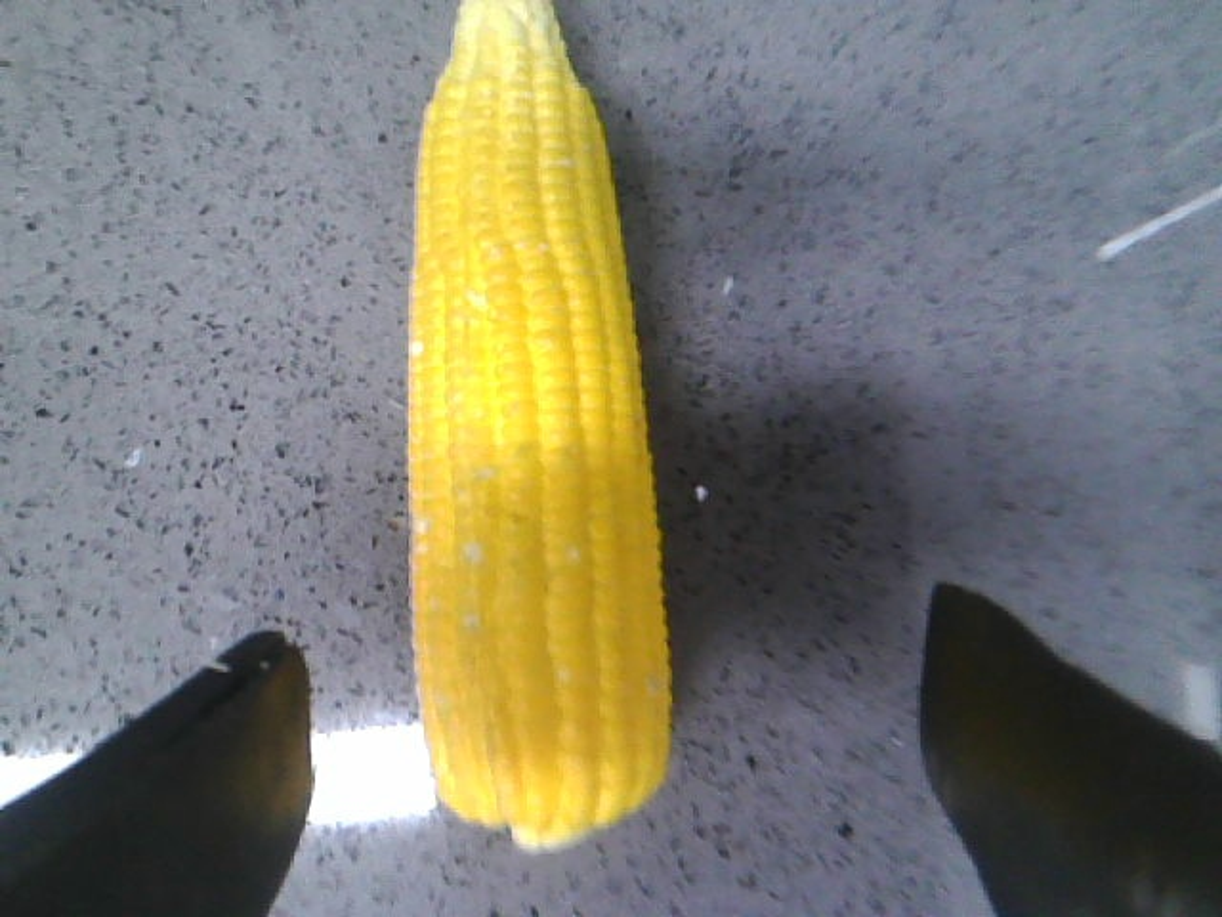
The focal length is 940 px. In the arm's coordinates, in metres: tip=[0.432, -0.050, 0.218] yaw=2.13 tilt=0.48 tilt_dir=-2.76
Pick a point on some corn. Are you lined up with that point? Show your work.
Corn: at (537, 568)
Going straight down, the gripper lands at: (598, 642)
Gap right in the image ≈ -0.011 m
Gap up in the image ≈ 0.014 m
Image right, in the arm's axes = (cos(yaw), sin(yaw)) = (cos(2.13), sin(2.13)) = (-0.531, 0.848)
Image up, in the arm's axes = (-sin(yaw), cos(yaw)) = (-0.848, -0.531)
Move = gap right × image right + gap up × image up = -0.011 × (-0.531, 0.848) + 0.014 × (-0.848, -0.531) = (-0.006, -0.017) m
Target = tip + move = (0.432, -0.050) + (-0.006, -0.017) = (0.426, -0.067) m
Distance to move = √((-0.006)² + (-0.017)²) = 0.018 m
Lined up (within 0.02 m)? 0.018 < 0.02, so yes
